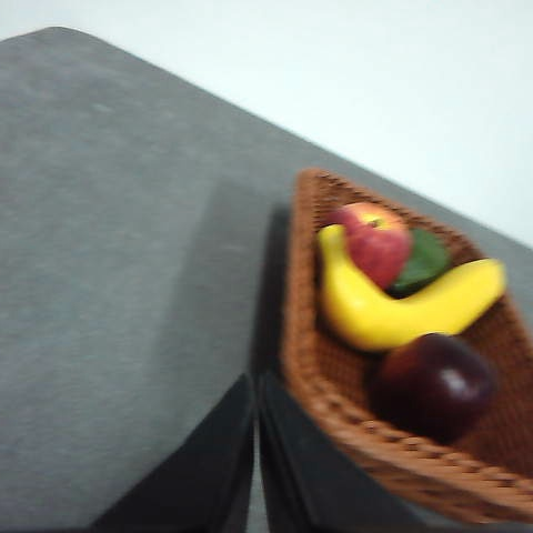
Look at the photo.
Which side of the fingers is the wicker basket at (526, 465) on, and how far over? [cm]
16.0 cm to the right
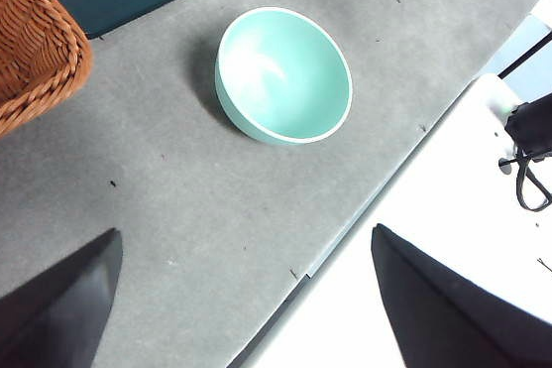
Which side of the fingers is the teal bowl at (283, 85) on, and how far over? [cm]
3.2 cm to the right
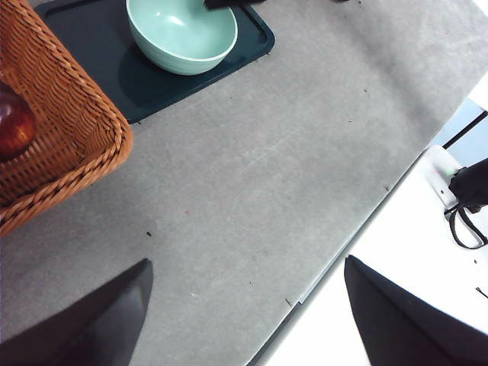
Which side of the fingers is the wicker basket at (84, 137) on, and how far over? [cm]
15.4 cm to the left
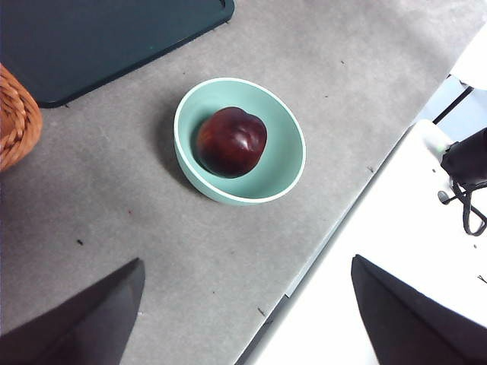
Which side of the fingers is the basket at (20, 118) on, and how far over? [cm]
14.8 cm to the left
